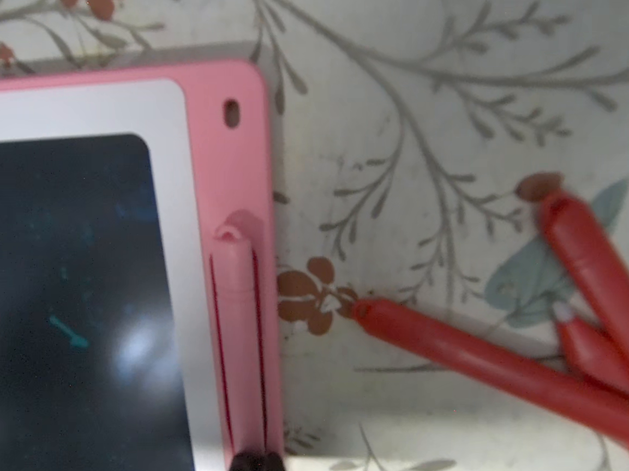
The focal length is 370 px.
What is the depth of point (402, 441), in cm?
9.5
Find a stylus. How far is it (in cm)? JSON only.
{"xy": [232, 248], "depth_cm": 7.6}
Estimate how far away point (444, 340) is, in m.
0.080
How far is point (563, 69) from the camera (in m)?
0.066
